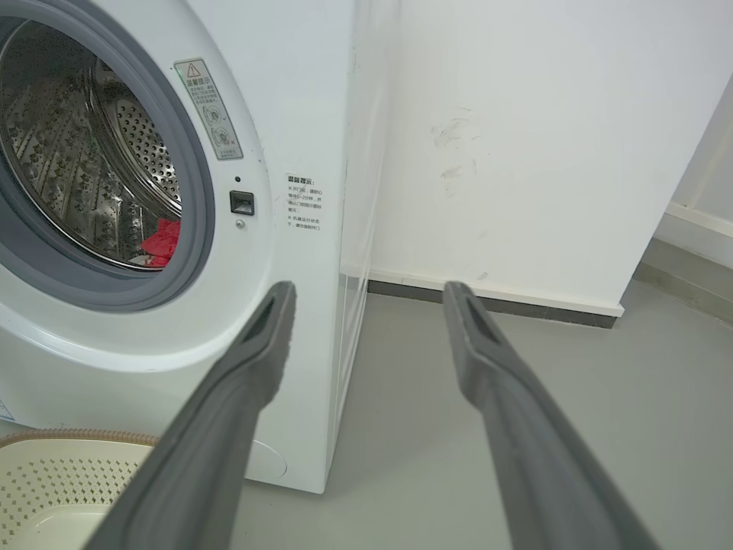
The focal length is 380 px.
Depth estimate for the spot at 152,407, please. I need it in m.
0.511 m
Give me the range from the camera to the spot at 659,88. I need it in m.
0.748 m
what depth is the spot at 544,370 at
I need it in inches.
34.8 in
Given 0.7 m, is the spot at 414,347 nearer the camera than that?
no
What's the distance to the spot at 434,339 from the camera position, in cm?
94.5 cm
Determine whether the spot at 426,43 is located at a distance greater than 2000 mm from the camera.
no
